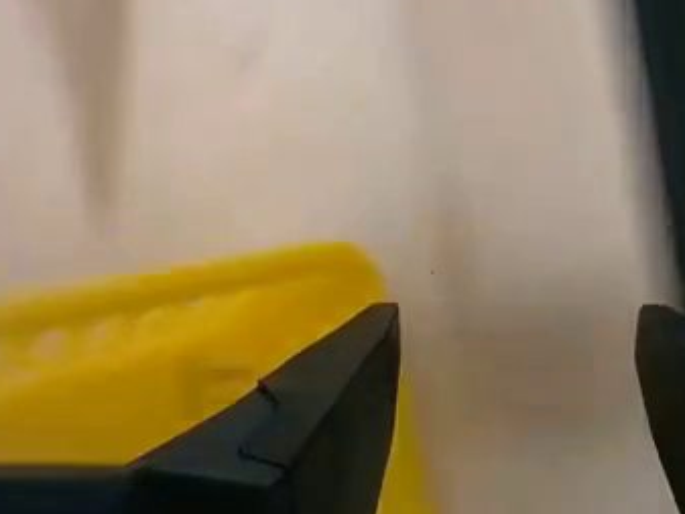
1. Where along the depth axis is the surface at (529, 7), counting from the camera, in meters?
0.15
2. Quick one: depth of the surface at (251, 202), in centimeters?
16
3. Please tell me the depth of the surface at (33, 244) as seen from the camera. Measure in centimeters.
16
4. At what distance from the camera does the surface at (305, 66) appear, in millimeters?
157
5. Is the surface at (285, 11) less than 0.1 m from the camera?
no
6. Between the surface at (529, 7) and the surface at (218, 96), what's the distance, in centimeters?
8
